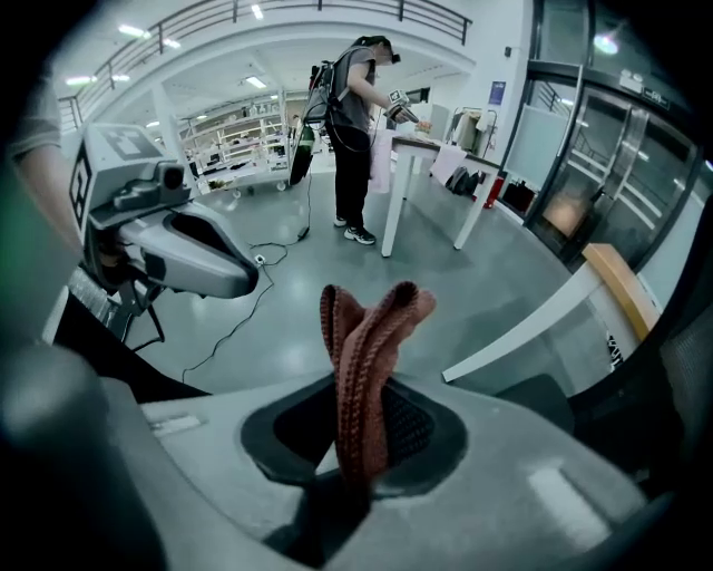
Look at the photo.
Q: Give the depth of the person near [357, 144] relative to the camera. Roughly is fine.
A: 0.83 m.
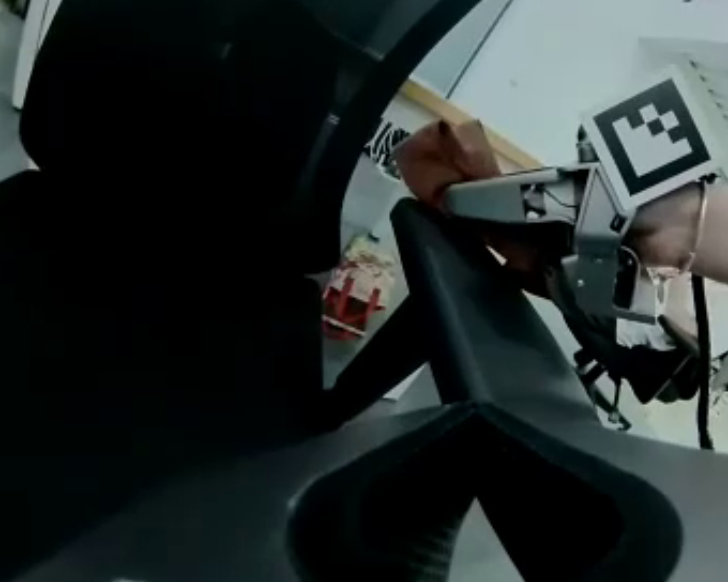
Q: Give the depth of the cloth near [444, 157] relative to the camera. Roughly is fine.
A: 0.24 m.
